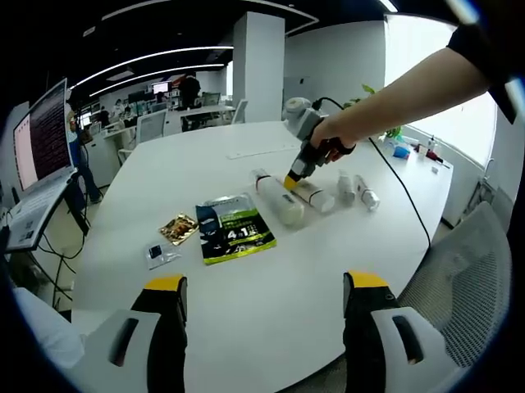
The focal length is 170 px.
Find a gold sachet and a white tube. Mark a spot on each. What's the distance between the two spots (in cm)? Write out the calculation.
Gold sachet: pixel (183, 225), depth ≈ 29.6 cm
White tube: pixel (289, 210), depth ≈ 29.2 cm
Offset across the image ≈ 19.6 cm
Depth offset = 29.6 − 29.2 = 0.4 cm
Straight-line distance = √(offset across the image² + depth offset²) = √(19.6² + 0.4²) = 19.6 cm
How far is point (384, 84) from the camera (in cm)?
167.3
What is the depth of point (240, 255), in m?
0.25
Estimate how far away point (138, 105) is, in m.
3.61
